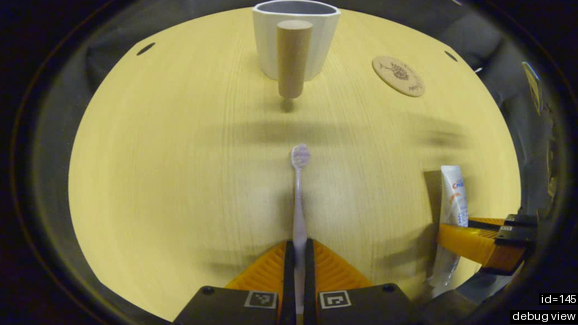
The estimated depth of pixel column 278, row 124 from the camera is 0.168 m.
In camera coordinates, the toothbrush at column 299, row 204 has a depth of 0.143 m.
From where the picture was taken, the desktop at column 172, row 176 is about 0.148 m away.
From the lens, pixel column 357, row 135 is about 0.168 m away.
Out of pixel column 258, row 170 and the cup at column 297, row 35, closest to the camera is the cup at column 297, row 35.
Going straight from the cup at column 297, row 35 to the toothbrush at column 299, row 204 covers 0.142 m.
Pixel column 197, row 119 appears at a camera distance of 0.167 m.
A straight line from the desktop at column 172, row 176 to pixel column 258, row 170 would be 0.091 m long.
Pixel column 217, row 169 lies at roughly 0.153 m from the camera.
